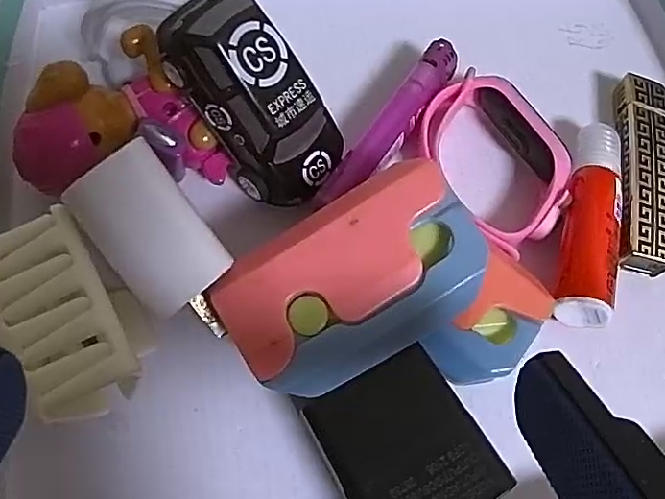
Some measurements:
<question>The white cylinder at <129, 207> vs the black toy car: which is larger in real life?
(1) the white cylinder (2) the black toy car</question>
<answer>(2) the black toy car</answer>
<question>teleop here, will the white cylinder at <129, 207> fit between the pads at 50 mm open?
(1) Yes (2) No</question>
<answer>(1) Yes</answer>
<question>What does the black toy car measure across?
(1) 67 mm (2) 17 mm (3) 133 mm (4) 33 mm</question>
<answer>(4) 33 mm</answer>
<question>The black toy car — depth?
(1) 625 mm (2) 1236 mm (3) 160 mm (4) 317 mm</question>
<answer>(3) 160 mm</answer>
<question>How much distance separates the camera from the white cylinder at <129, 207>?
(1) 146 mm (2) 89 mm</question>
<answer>(1) 146 mm</answer>
